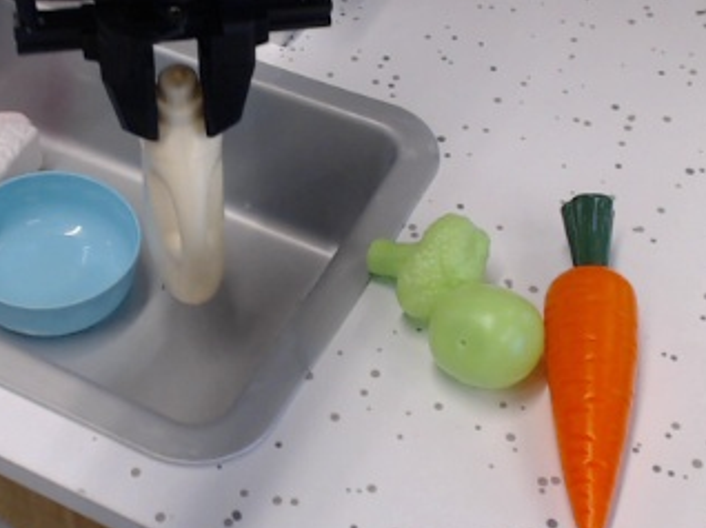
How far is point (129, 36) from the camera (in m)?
0.415
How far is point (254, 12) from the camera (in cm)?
42.2
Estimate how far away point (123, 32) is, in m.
0.412
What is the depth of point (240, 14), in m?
0.415
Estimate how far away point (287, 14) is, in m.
0.425
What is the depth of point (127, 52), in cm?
41.6
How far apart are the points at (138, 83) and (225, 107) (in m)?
0.032
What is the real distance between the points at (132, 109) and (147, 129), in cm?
1.2
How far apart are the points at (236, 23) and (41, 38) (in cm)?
6.1
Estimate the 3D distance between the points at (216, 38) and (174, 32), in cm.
1.6
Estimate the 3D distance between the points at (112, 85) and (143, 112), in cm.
1.8
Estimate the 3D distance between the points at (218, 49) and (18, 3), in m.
0.063
